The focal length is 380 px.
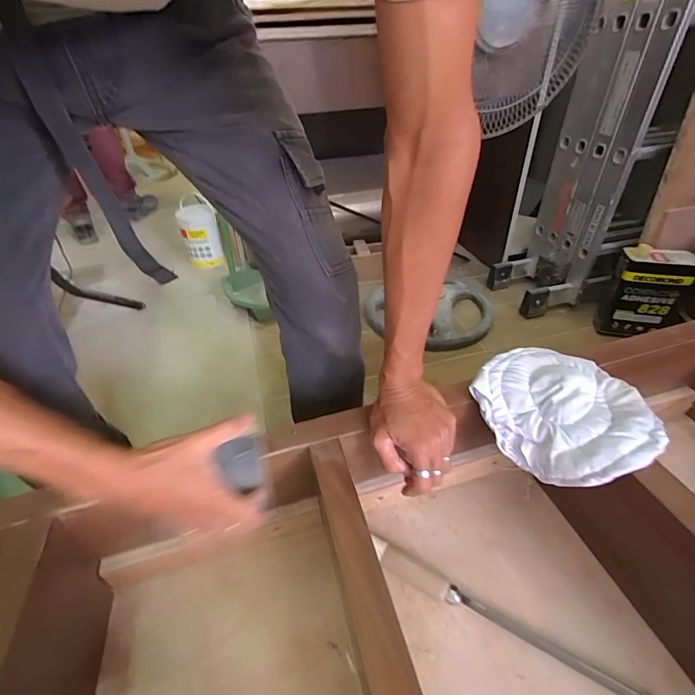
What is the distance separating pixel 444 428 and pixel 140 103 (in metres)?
0.454

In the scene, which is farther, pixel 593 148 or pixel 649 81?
pixel 593 148

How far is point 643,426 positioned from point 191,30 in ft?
1.994

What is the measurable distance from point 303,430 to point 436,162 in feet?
1.013

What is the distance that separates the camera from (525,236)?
1.497 meters

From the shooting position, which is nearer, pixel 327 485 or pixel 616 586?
pixel 327 485

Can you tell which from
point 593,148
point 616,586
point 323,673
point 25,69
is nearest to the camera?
point 25,69

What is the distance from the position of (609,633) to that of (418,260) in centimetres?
44.0

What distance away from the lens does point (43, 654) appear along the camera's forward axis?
1.078 feet

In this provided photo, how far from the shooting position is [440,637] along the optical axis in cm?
41.6

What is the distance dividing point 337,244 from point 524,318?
1098mm

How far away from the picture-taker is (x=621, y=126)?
1.030 metres

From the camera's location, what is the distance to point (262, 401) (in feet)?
3.404

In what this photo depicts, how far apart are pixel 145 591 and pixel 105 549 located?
6.9 cm

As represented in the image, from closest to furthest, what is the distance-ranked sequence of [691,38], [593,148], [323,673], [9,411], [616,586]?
[9,411]
[323,673]
[616,586]
[691,38]
[593,148]

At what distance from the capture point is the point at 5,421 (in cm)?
27.6

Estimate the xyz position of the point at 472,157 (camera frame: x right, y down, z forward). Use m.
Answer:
(0.095, -0.144, 0.292)

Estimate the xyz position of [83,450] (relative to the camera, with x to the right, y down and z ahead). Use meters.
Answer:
(-0.212, 0.082, 0.309)

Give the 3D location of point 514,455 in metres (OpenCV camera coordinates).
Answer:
(0.196, 0.127, 0.451)

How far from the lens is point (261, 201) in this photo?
1.404 ft

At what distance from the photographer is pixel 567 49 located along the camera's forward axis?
2.419ft

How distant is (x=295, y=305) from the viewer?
1.581ft

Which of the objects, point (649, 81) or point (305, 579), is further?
point (649, 81)
